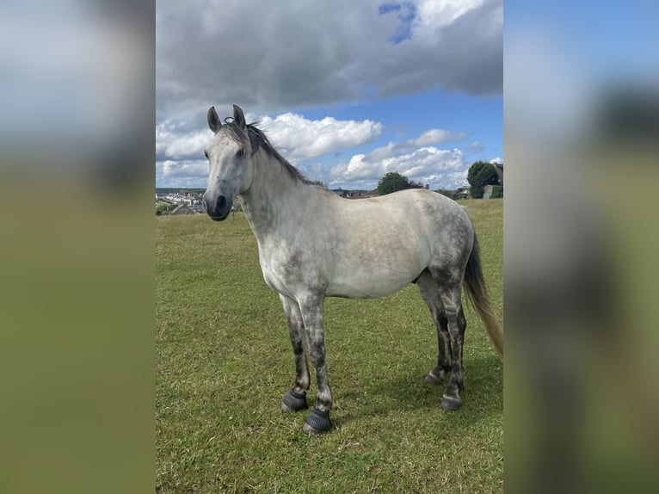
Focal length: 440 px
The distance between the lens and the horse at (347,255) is 98.1 in.
